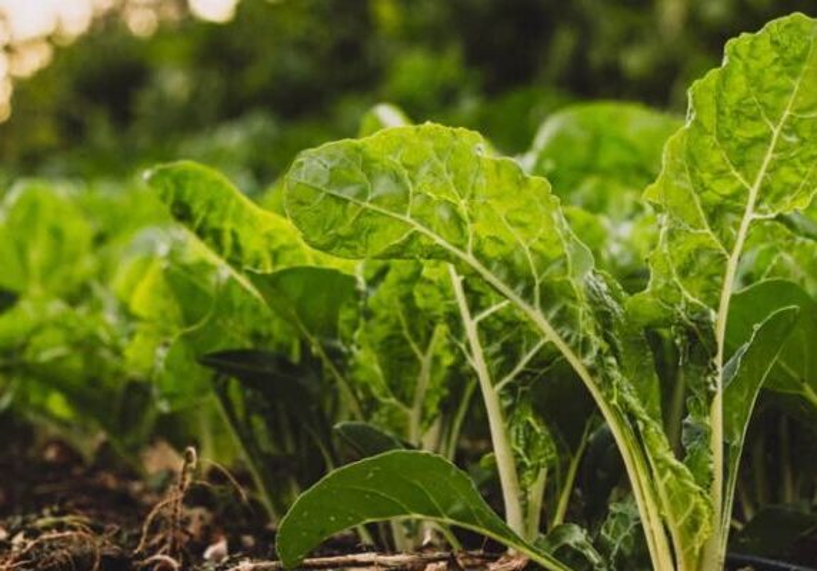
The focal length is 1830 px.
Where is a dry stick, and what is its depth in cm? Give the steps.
Location: (173, 507)
Opposite edges: (143, 564), (194, 448)
Size in the image = √((194 − 143)² + (564 − 448)²) = 127 px
Physical size ≈ 7.4 cm
Depth = focal length × physical size / size in the image = 1830 × 7.4 / 127 = 106.6 cm
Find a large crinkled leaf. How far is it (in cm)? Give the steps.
Location: (492, 253)
Opposite edges: (342, 142), (706, 510)
Size in the image = √((706 − 342)² + (510 − 142)²) = 518 px
Physical size ≈ 25.8 cm
Depth = focal length × physical size / size in the image = 1830 × 25.8 / 518 = 91.1 cm
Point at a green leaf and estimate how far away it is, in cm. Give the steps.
Location: (747, 387)
Opposite edges: (722, 524), (773, 313)
Size in the image = √((773 − 722)² + (524 − 313)²) = 217 px
Physical size ≈ 10.8 cm
Depth = focal length × physical size / size in the image = 1830 × 10.8 / 217 = 91.1 cm
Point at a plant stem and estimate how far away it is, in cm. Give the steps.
Location: (492, 411)
Opposite edges: (452, 266), (523, 534)
Size in the image = √((523 − 452)² + (534 − 266)²) = 277 px
Physical size ≈ 14.7 cm
Depth = focal length × physical size / size in the image = 1830 × 14.7 / 277 = 97.1 cm
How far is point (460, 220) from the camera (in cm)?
91.5
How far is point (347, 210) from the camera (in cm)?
90.1
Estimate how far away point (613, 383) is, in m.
0.90
